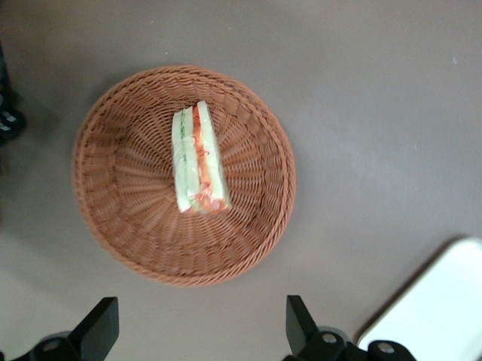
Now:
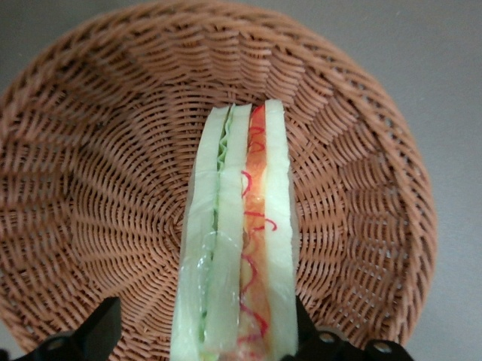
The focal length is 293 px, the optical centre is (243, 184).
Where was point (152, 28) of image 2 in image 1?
[137, 86]
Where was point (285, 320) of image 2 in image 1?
[216, 181]
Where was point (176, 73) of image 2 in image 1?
[152, 101]
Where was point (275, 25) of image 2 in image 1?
[188, 70]
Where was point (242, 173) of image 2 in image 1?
[192, 136]
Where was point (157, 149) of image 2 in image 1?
[154, 141]
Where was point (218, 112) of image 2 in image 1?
[177, 114]
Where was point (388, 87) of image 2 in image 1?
[259, 78]
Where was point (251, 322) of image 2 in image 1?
[204, 185]
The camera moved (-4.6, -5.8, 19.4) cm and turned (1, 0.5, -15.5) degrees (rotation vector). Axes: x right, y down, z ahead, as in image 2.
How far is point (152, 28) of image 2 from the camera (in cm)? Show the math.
Same point in image 1: (137, 86)
Lens distortion: small
Corrected for the turn = (137, 86) rotated by (-1, -0.5, 15.5) degrees = (164, 66)
Shift in y = 66 - 28 = 38 px
Pixels from centre = 66 - 184 = -118 px
Depth = (focal length * move down - pixels from centre * move ahead) / shift = (293 * (-5.8) - (-118) * 19.4) / 38 = (-1699.4 - (-2289.2)) / 38 = 589.8 / 38 = 15.5 cm
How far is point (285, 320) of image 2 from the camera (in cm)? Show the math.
Same point in image 1: (216, 181)
Lens distortion: small
Corrected for the turn = (216, 181) rotated by (-1, -0.5, 15.5) degrees = (215, 179)
Shift in y = 179 - 320 = -141 px
Pixels from centre = 179 - 184 = -5 px
Depth = (focal length * move down - pixels from centre * move ahead) / shift = (293 * (-5.8) - (-5) * 19.4) / (-141) = (-1699.4 - (-97)) / (-141) = -1602.4 / (-141) = 11.4 cm
